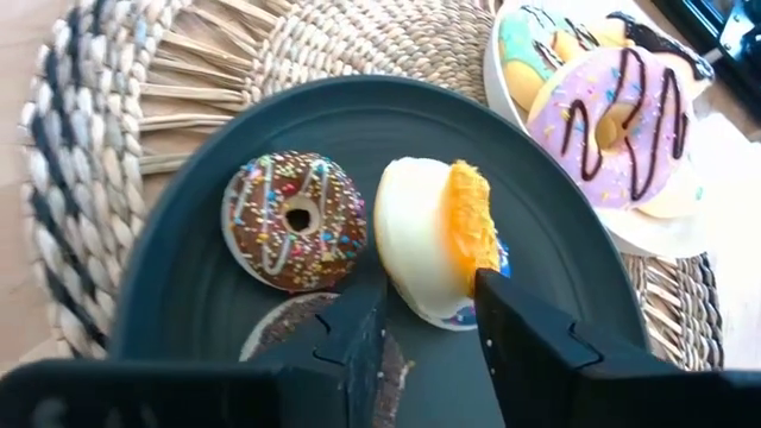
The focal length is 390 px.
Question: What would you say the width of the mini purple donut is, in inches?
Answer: about 2.8 inches

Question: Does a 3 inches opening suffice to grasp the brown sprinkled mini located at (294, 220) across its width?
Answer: yes

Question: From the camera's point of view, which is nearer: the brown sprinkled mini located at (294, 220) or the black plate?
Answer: the brown sprinkled mini

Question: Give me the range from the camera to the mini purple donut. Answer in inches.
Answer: about 7.3 inches

